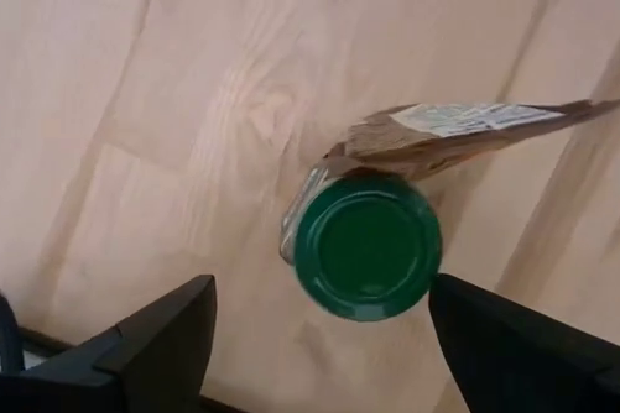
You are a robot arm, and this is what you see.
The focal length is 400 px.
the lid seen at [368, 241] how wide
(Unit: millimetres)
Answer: 41mm or so.
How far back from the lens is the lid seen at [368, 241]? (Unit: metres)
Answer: I'd estimate 0.11m.
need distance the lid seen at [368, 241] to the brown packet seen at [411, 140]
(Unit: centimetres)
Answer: roughly 3cm
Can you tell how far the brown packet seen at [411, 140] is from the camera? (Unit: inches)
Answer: That's 5in.
